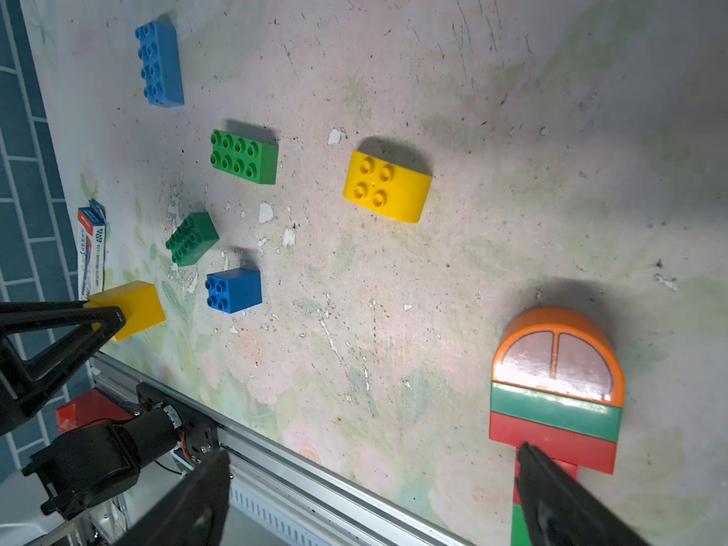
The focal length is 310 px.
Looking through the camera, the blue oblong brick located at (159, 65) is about 0.317 m away.
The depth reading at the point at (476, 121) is 0.196 m.
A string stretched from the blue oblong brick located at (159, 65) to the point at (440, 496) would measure 0.458 m.
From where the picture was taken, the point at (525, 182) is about 0.188 m away.
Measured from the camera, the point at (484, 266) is 0.208 m away.
